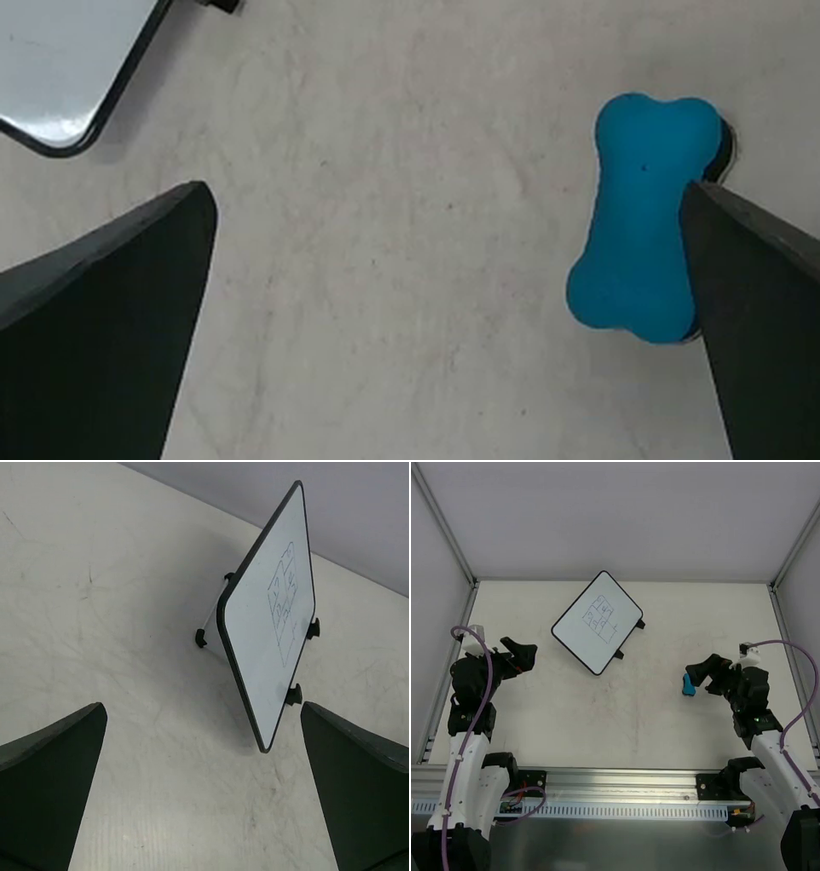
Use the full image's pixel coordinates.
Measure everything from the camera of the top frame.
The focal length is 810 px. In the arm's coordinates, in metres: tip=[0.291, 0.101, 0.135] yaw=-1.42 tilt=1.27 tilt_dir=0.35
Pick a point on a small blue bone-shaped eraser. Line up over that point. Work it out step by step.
Small blue bone-shaped eraser: at (642, 217)
Spot straight below the gripper: (642, 271)
Gap right in the image ≈ 0.001 m
Gap up in the image ≈ 0.015 m
Image right, in the arm's axes = (cos(yaw), sin(yaw)) = (cos(-1.42), sin(-1.42)) = (0.150, -0.989)
Image up, in the arm's axes = (-sin(yaw), cos(yaw)) = (0.989, 0.150)
Move = gap right × image right + gap up × image up = 0.001 × (0.150, -0.989) + 0.015 × (0.989, 0.150) = (0.015, 0.001) m
New position = tip + move = (0.291, 0.101) + (0.015, 0.001) = (0.306, 0.102) m
Distance to move = √(0.015² + 0.001²) = 0.015 m
Lined up before moving (within 0.02 m)? 0.015 < 0.02, so yes
